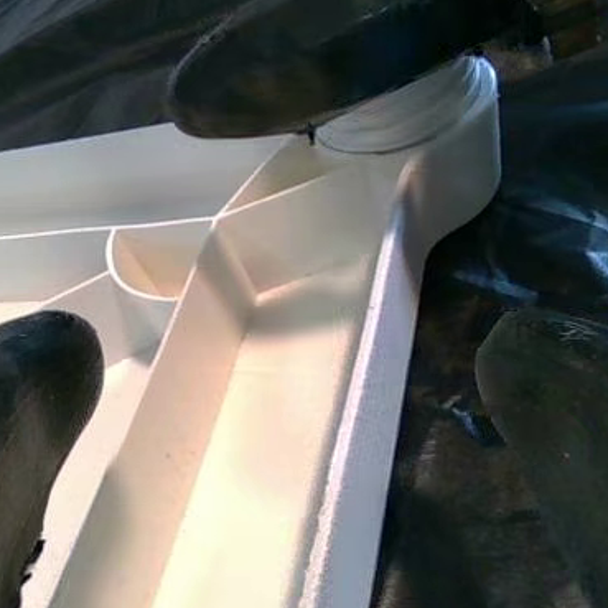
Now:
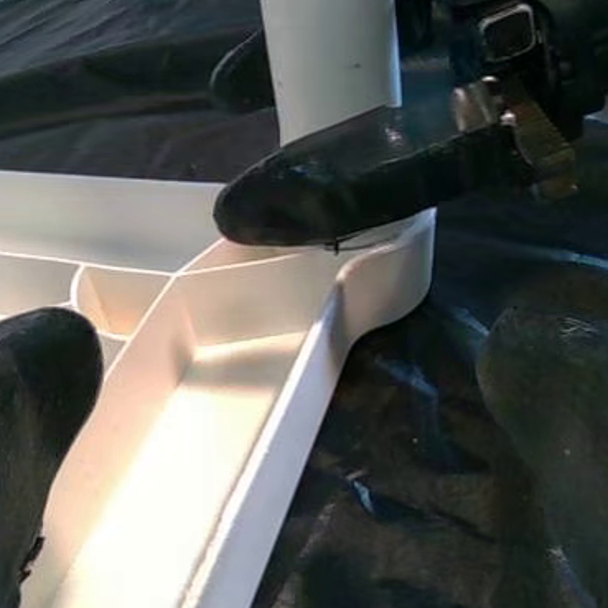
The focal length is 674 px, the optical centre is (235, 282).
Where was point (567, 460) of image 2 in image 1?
on the gripper
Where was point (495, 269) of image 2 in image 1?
[562, 142]
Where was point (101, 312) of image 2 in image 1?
[144, 275]
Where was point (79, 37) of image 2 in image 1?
[59, 1]
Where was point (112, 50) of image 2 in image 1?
[95, 6]
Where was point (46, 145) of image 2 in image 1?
[49, 120]
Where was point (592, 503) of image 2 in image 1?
on the gripper
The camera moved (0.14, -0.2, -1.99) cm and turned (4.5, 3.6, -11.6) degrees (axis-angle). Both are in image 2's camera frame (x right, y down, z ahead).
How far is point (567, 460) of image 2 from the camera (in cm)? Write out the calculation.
In image 1: it moves with the camera, so can't triangulate
Depth ~ 8.1 cm
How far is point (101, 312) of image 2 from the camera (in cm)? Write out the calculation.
In image 1: (144, 275)
Lens distortion: small
Corrected for the turn = (144, 275) rotated by (-4.5, -3.6, 11.6) degrees = (99, 305)
Parallax in y = 305 - 312 = -7 px, too small to triangulate
Depth ~ 21.7 cm
